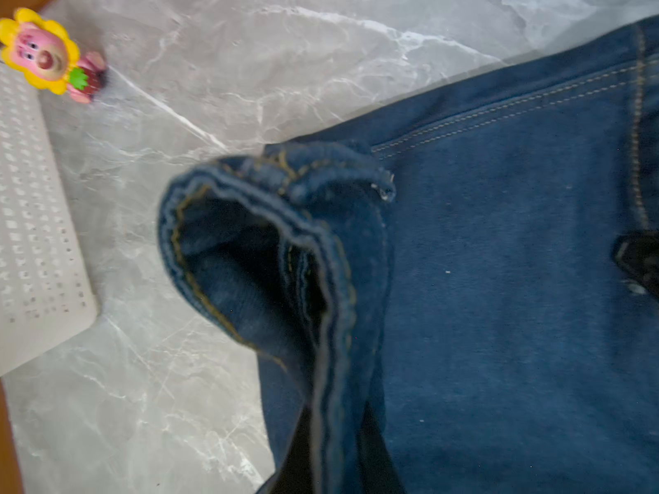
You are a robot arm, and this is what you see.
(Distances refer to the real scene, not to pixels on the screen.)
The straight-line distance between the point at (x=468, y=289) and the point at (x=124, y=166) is 324 mm.
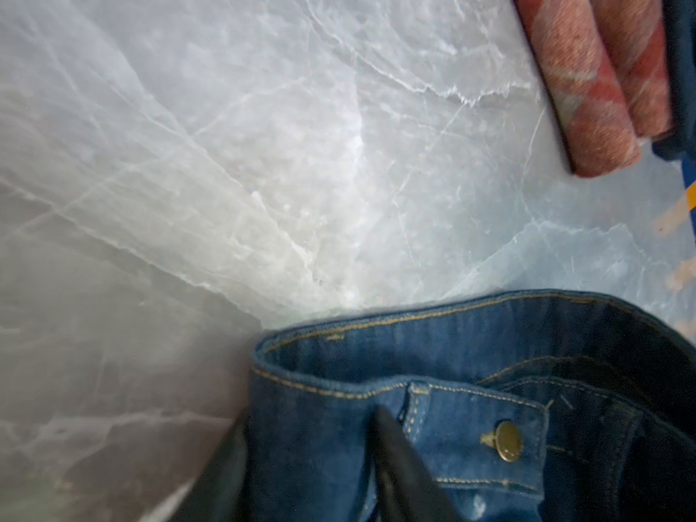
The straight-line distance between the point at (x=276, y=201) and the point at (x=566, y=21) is 206 mm.
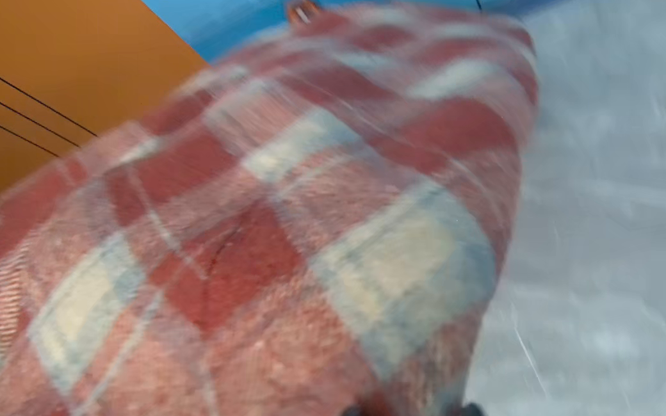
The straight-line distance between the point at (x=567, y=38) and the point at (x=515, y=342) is 310 mm.
